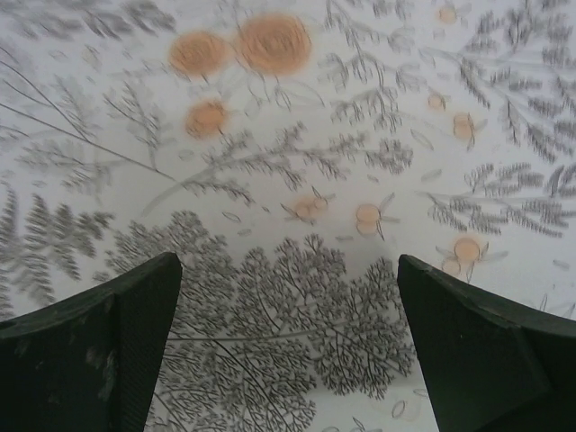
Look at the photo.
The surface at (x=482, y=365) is 71mm above the table.
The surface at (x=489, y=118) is 0mm above the table.
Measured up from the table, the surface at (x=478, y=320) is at 72mm.
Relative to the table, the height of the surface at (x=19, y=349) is 95mm.
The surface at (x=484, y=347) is 73mm above the table.
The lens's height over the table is 161mm.
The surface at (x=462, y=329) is 63mm above the table.
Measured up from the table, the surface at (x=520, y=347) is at 87mm.
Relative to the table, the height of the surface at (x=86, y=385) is 70mm.
